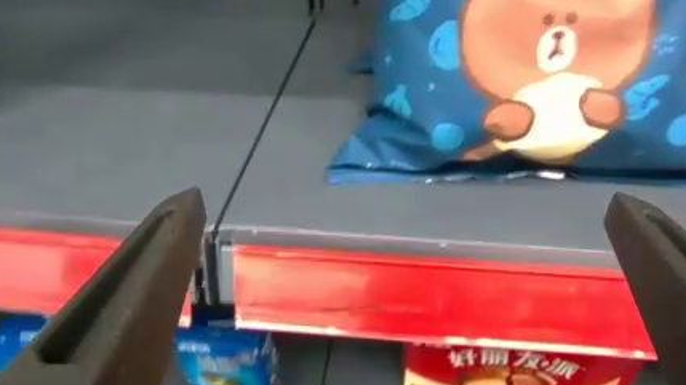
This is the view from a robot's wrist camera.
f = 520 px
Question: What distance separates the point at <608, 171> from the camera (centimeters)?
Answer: 27.1 centimeters

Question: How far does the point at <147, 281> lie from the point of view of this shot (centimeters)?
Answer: 9.4 centimeters

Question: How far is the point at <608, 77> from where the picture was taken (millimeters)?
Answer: 245 millimeters

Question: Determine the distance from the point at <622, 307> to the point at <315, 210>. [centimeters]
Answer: 14.9 centimeters

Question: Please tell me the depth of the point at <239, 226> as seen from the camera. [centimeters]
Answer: 24.9 centimeters

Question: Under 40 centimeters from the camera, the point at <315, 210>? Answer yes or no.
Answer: Yes

